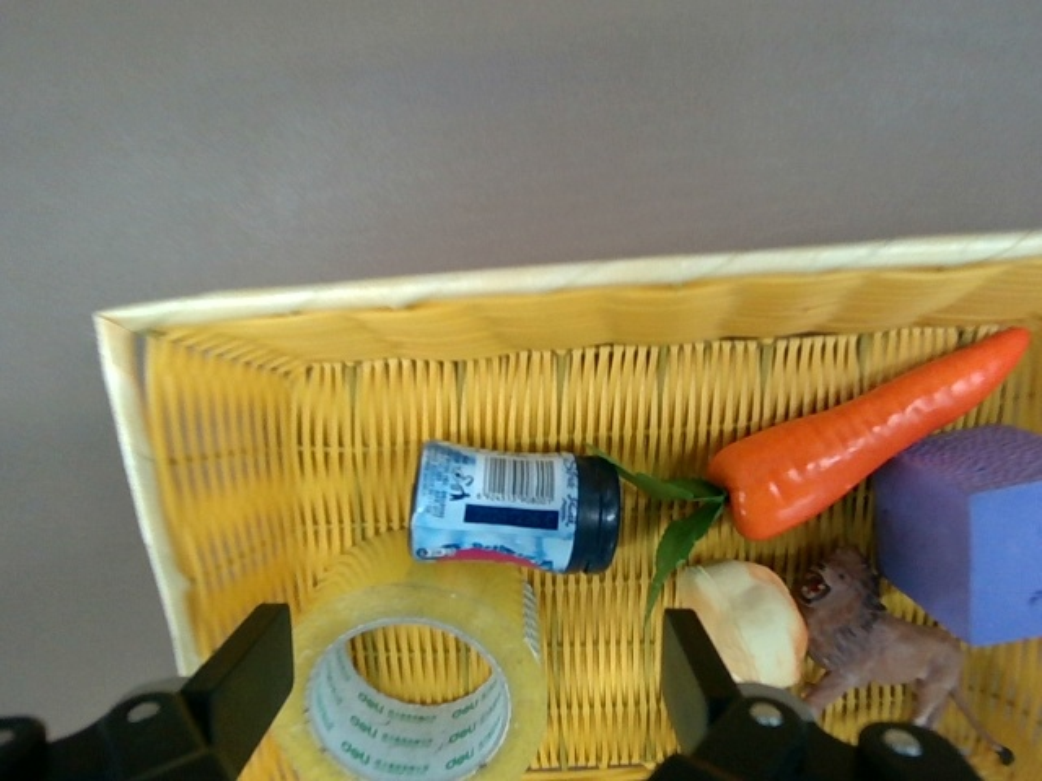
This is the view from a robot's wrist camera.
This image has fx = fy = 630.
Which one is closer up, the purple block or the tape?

It's the purple block.

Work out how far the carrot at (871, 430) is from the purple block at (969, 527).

Around 4.7 centimeters.

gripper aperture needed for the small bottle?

Probably around 4.1 centimeters.

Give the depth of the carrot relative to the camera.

24.9 centimeters.

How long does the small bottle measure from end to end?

About 7.6 centimeters, I think.

